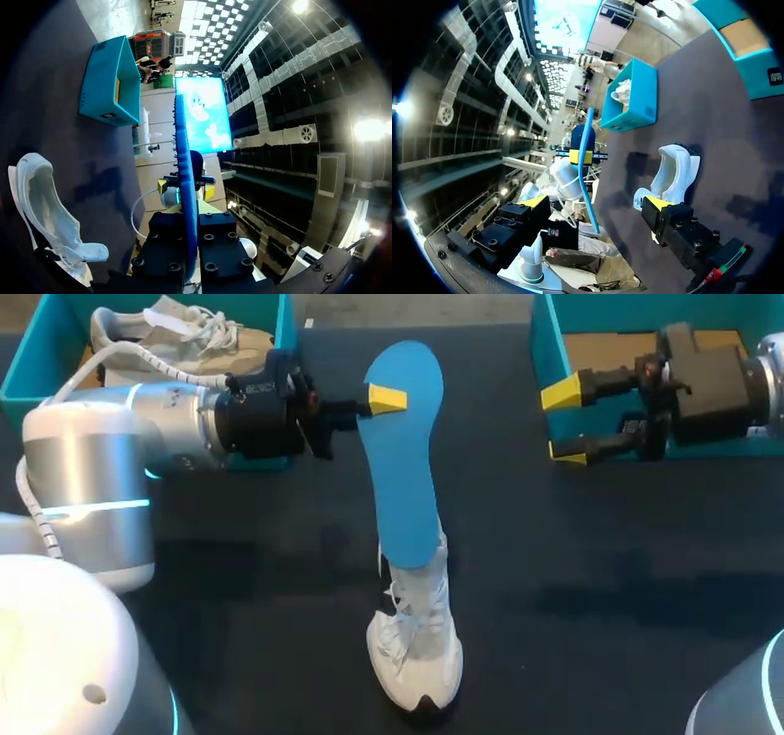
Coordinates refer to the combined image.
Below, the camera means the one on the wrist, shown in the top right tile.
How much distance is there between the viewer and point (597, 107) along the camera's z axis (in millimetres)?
4888

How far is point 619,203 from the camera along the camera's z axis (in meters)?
0.651

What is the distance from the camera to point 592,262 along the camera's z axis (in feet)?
6.616

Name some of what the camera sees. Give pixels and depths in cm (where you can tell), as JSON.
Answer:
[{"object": "insole", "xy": [584, 136], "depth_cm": 21.0}, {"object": "shoe", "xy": [674, 172]}]

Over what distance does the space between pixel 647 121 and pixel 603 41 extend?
19.023ft

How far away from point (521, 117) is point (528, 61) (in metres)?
3.415

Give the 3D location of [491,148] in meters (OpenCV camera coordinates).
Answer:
(-5.191, -0.106, 4.826)

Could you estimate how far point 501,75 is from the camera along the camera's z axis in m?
3.751

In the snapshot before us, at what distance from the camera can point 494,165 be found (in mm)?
4850

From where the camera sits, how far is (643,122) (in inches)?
20.72

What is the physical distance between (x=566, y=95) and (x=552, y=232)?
22.870ft

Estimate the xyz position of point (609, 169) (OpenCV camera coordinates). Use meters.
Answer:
(0.088, 0.130, 0.892)

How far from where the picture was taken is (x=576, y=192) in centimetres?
49.1

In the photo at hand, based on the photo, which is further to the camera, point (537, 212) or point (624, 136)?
point (624, 136)

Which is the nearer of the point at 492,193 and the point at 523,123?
the point at 492,193

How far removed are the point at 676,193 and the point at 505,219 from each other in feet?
1.042

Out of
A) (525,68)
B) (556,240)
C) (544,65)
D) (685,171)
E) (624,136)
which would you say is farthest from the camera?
(544,65)

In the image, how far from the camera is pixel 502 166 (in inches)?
230.52
